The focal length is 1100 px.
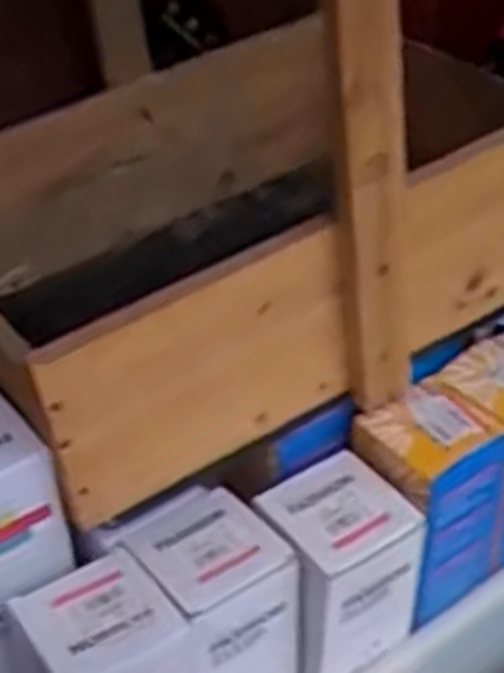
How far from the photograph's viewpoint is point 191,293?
24.29 inches

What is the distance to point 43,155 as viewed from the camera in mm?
846

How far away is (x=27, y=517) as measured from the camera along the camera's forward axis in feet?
2.077

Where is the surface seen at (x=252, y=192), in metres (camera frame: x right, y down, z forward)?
(0.000, -0.124, 0.961)

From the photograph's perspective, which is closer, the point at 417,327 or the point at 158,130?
the point at 417,327

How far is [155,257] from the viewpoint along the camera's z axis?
0.942 metres

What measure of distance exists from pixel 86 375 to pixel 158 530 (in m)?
0.127

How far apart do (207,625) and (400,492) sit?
0.152m

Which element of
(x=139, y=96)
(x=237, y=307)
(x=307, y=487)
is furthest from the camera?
(x=139, y=96)

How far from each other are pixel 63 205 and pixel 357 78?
1.172 ft

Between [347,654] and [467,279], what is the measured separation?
0.844ft

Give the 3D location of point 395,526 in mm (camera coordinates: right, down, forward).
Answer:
(88, 117, 672)

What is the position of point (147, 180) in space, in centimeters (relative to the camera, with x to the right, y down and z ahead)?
(-8.5, -12.8, 91.1)

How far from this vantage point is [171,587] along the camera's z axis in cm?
64.2

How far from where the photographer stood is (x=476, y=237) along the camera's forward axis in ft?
2.326

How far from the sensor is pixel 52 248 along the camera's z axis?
891 millimetres

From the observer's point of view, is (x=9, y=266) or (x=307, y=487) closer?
(x=307, y=487)

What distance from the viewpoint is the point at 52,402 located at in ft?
1.958

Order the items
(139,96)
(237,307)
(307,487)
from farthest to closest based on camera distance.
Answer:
1. (139,96)
2. (307,487)
3. (237,307)

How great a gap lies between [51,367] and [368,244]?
0.198 m

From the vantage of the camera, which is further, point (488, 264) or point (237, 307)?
point (488, 264)

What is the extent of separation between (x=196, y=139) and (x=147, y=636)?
449 millimetres

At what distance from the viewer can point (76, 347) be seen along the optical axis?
593 millimetres
